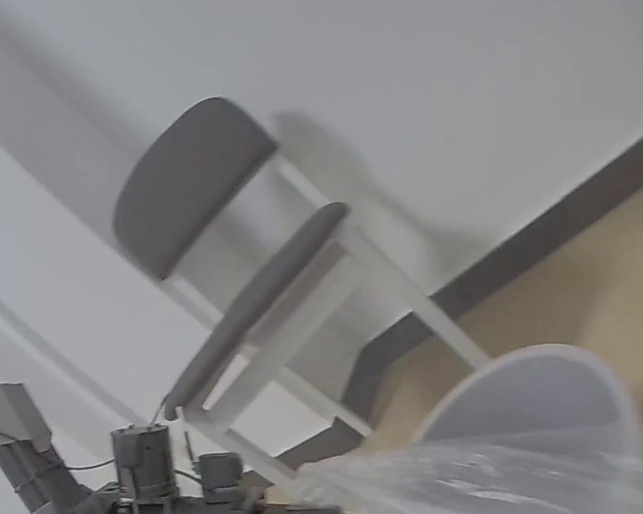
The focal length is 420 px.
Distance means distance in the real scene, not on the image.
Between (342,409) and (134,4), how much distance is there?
1.098 meters

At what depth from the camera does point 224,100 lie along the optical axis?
0.854 m

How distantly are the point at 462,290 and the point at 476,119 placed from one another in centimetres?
40.7

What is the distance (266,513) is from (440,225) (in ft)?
2.480

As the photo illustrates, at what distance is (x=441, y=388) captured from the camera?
0.846 metres

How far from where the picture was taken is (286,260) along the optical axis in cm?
51.8

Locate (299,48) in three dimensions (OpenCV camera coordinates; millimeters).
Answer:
(-54, -440, 860)

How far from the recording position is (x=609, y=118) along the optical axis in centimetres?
70.1

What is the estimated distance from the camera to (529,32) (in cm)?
69.4

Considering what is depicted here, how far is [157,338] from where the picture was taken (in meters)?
1.013

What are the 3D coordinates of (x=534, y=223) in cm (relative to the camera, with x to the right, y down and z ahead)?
(46.3, -8.6, 84.9)

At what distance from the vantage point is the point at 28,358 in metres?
1.278

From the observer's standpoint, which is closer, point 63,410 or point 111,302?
point 111,302

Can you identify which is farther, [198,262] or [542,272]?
[198,262]

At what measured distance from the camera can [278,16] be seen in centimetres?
83.9

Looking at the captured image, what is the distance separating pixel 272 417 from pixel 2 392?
752mm

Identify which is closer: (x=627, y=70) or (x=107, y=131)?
(x=627, y=70)

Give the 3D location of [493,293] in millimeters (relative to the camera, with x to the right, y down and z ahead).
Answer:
(417, 81, 960)

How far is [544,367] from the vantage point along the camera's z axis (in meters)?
0.317

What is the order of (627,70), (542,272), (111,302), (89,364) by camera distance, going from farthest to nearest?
(89,364) > (111,302) > (542,272) > (627,70)

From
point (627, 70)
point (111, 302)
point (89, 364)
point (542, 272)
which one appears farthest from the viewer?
point (89, 364)

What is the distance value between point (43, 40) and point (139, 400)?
42.96 inches

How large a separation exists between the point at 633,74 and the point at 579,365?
701 mm
